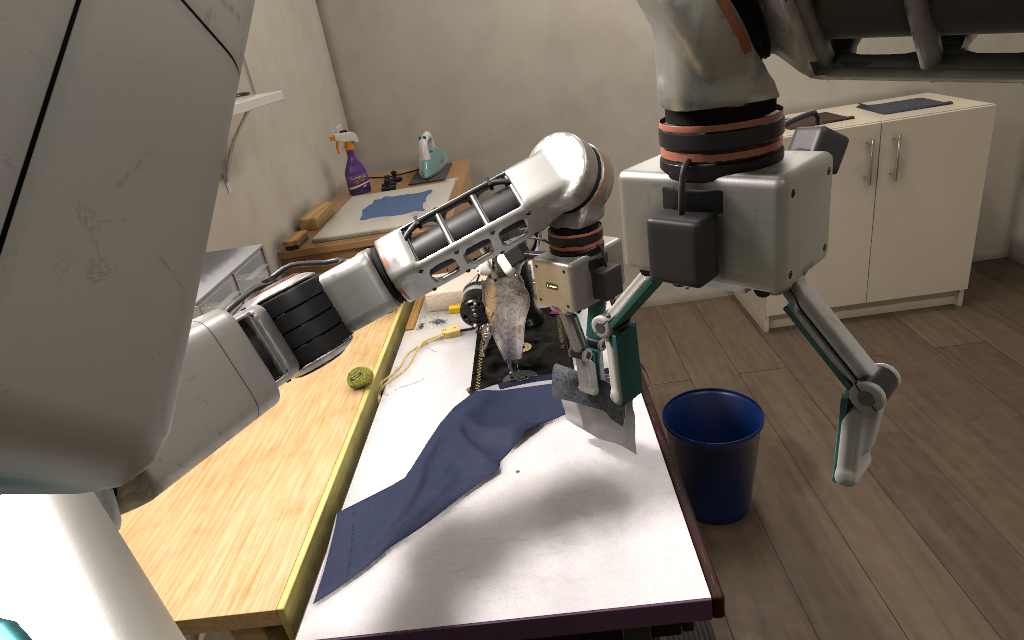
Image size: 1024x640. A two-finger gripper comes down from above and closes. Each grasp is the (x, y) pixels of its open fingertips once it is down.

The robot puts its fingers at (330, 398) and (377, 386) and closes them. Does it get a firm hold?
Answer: No

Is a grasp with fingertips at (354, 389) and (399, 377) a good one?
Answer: No

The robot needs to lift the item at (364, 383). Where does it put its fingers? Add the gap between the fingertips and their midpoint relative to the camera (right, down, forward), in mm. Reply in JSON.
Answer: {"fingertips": [[342, 389], [379, 377]], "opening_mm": 67, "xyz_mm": [-266, 112, 1118]}

